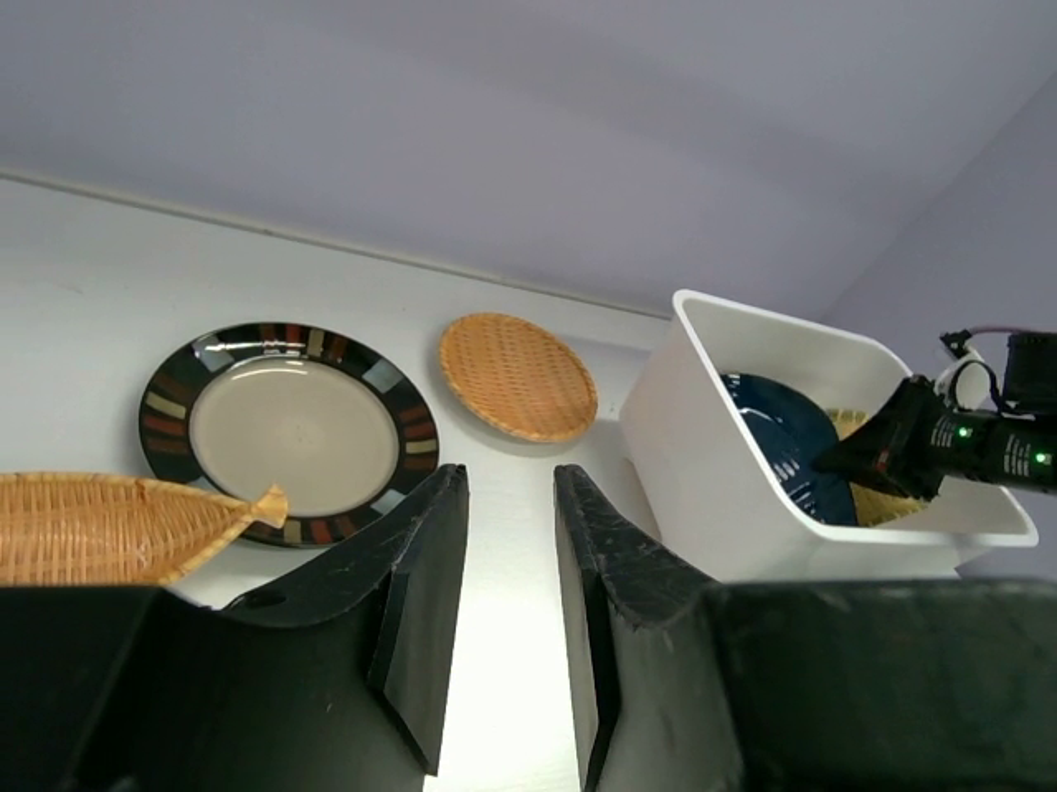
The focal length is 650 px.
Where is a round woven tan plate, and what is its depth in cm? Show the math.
Pixel: (507, 370)
Edge pixels: (444, 333), (591, 421)
Size in pixels = √((591 − 444)² + (421 − 333)²) = 171 px
Actual size ≈ 17.3 cm
Depth = focal length × actual size ÷ size in pixels = 650 × 17.3 ÷ 171 = 65.8 cm
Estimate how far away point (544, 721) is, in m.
0.45
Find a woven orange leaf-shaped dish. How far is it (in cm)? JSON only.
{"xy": [71, 527], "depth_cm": 38.3}
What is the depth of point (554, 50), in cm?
62.5
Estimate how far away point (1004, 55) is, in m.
0.75
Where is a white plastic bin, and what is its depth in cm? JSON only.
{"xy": [724, 512], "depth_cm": 51.1}
